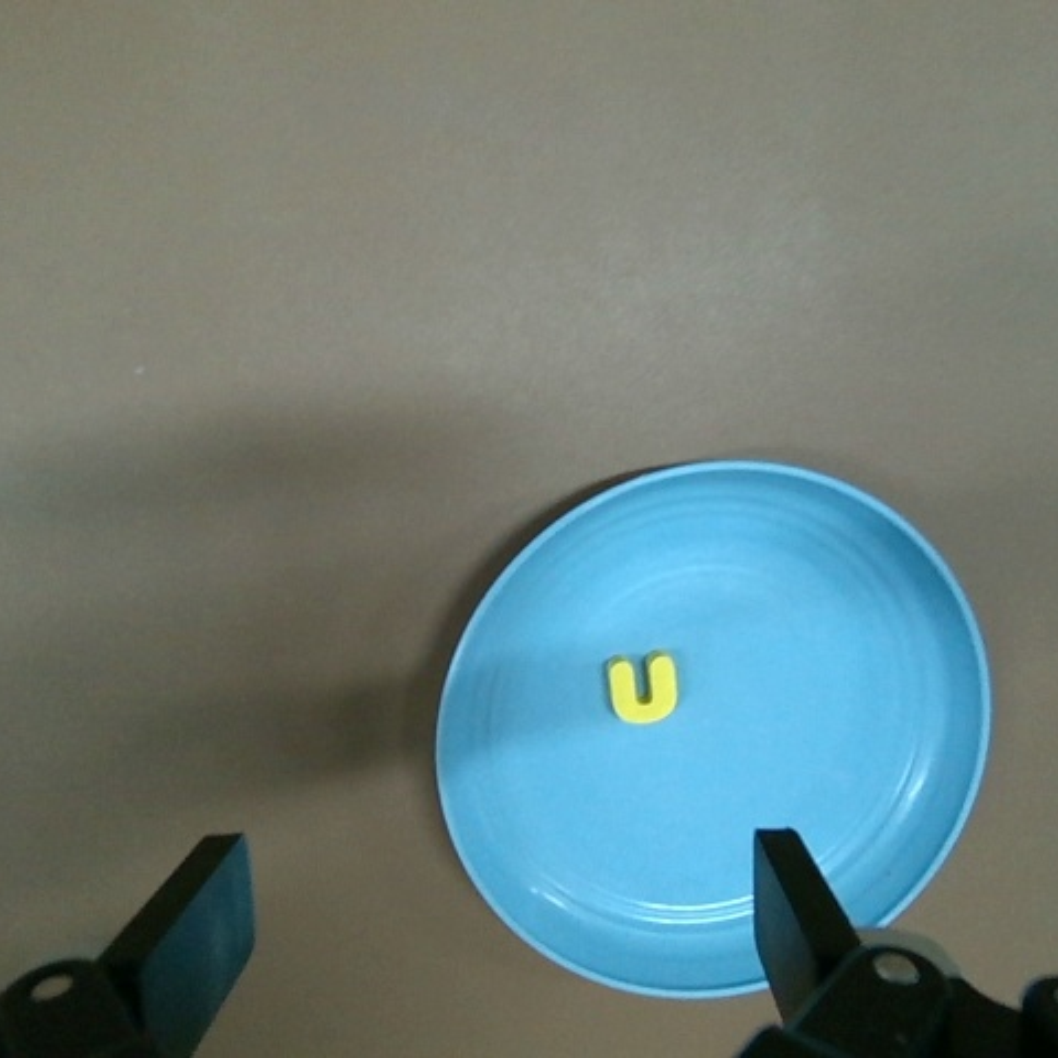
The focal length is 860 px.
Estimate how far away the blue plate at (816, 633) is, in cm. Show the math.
Actual span ≈ 19.5 cm
Edge pixels: (461, 854), (962, 594)
Span in pixels = √((962 - 461)² + (854 - 594)²) = 564 px
Distance from the camera = focal length · actual span / span in pixels = 860 · 19.5 / 564 = 29.7 cm
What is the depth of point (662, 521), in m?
0.296
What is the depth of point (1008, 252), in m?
0.302
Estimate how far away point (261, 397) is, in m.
0.283
